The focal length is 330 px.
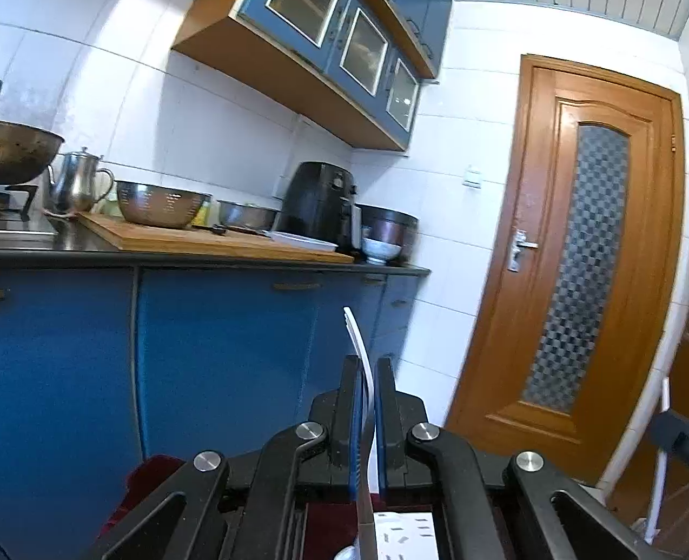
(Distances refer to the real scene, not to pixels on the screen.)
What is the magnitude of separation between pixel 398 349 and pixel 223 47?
1.36 meters

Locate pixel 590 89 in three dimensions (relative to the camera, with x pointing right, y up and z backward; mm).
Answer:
(1129, 910, -1042)

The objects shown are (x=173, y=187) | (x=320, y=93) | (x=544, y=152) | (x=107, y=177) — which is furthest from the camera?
(x=544, y=152)

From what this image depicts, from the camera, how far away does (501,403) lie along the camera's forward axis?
1.30 meters

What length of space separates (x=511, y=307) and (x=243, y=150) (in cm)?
123.9

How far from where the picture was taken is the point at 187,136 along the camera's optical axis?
0.89 metres

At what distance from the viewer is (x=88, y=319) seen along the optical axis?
0.35 m

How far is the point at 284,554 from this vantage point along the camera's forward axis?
44mm

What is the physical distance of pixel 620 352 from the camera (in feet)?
3.37

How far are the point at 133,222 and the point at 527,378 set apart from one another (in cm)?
149.4

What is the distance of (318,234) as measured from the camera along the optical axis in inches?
42.12

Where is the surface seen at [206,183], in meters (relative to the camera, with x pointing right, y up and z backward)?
(-0.464, 0.317, -1.009)

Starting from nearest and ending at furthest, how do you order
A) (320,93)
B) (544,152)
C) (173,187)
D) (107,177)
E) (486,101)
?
(107,177)
(173,187)
(320,93)
(544,152)
(486,101)

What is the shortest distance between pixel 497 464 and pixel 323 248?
775 mm

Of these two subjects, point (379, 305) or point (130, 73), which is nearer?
point (130, 73)

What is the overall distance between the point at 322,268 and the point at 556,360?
110.2 centimetres

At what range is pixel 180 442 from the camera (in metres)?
0.53

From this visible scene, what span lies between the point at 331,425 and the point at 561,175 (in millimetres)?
1507

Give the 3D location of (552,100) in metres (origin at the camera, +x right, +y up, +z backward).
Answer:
(0.944, 0.842, -1.149)

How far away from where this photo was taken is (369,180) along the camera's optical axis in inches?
64.05

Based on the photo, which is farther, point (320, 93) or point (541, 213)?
point (541, 213)

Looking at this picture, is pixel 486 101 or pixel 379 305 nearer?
pixel 379 305

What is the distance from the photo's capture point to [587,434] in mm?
1079
